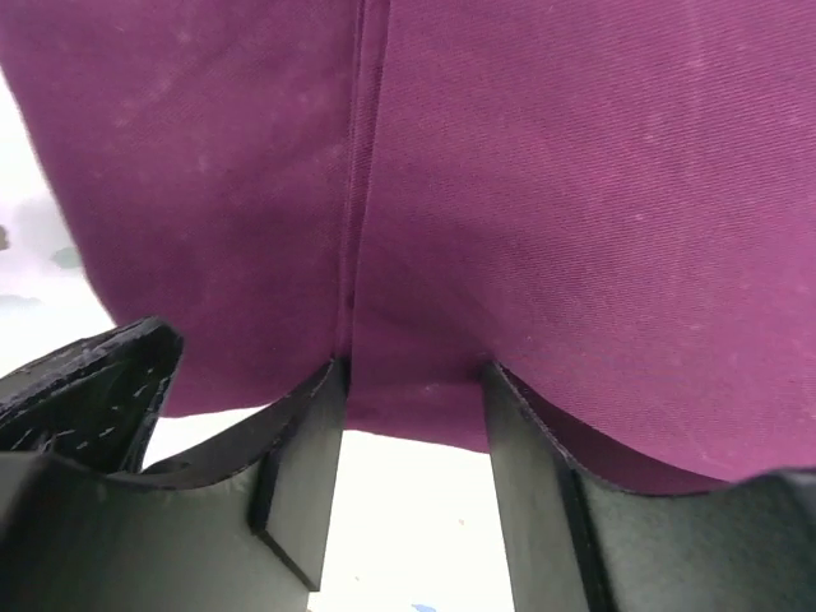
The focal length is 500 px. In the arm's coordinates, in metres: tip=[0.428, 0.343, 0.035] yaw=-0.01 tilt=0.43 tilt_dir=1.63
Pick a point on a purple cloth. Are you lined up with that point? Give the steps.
Purple cloth: at (562, 190)
Going straight down, the gripper lands at: (413, 374)
Error right in the picture: about 0.035 m
Error up in the picture: about 0.056 m
Picture right, in the arm's axes = (cos(yaw), sin(yaw)) = (cos(-0.01), sin(-0.01)) = (1.000, -0.010)
Picture up, in the arm's axes = (-sin(yaw), cos(yaw)) = (0.010, 1.000)
Move = error right * picture right + error up * picture up = 0.035 * (1.000, -0.010) + 0.056 * (0.010, 1.000) = (0.036, 0.056) m
New position = tip + move = (0.428, 0.343) + (0.036, 0.056) = (0.464, 0.399) m
Distance to move = sqrt(0.036^2 + 0.056^2) = 0.067 m
Lined up (within 0.02 m)? 0.067 >= 0.02, so no
